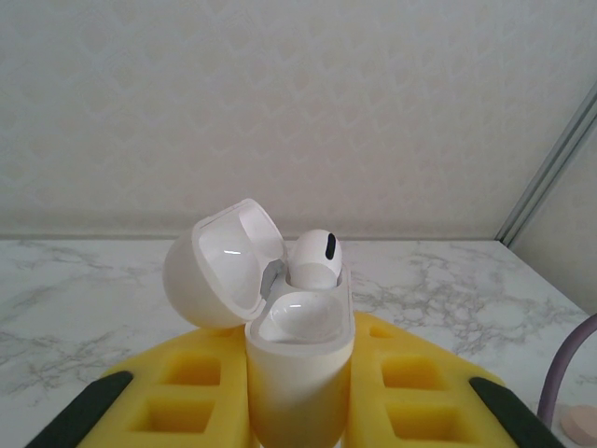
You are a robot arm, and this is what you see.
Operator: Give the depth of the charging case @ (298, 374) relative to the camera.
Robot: about 6.2 cm
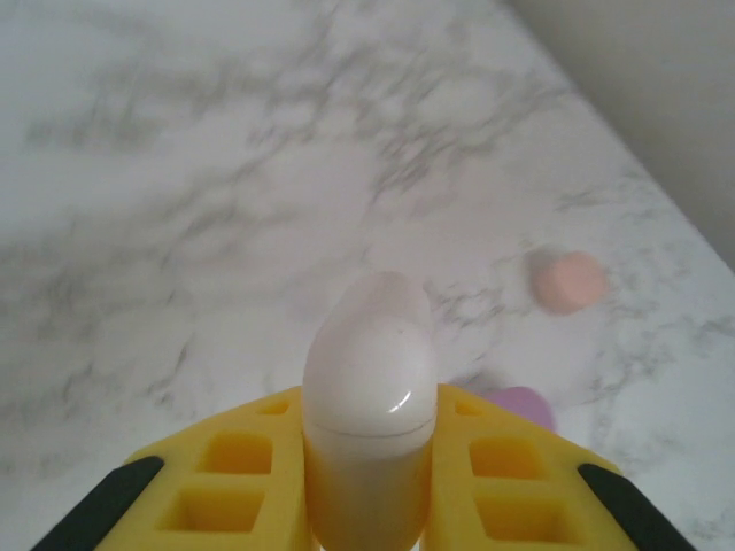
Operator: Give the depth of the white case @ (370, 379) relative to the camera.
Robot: about 6.4 cm
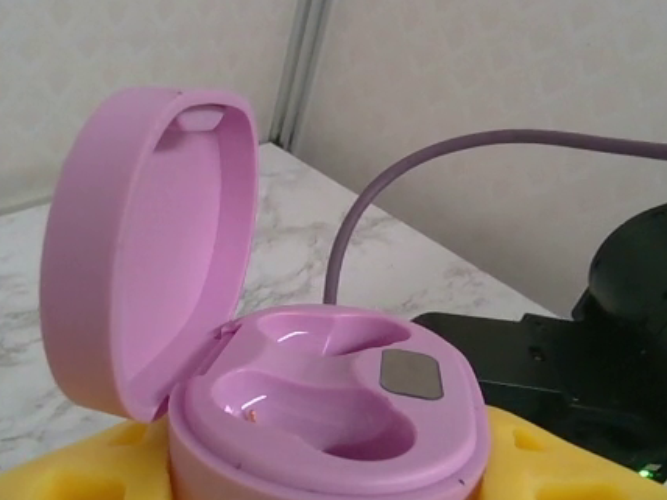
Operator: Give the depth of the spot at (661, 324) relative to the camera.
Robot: about 20.5 cm
